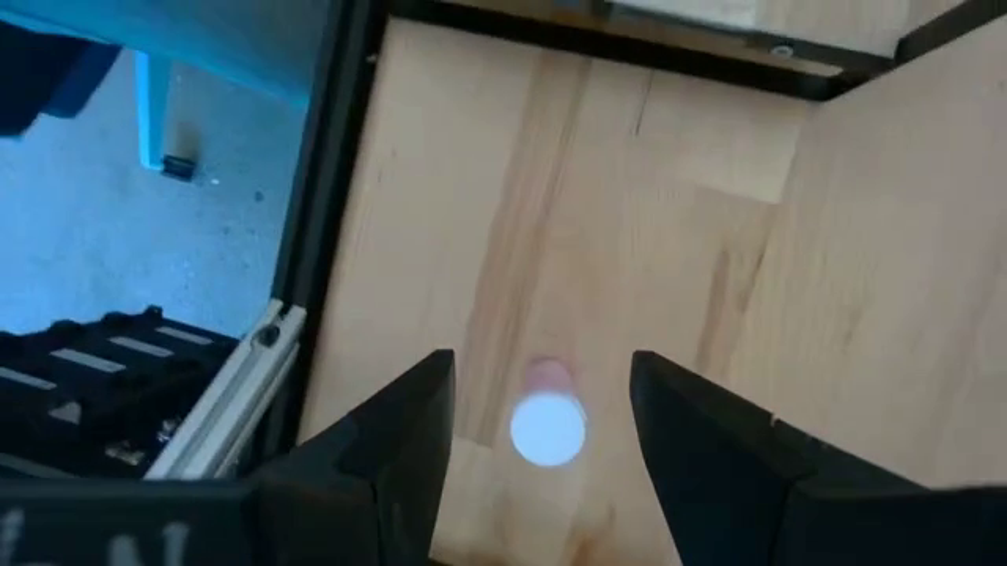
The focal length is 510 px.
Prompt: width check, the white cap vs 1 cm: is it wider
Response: yes

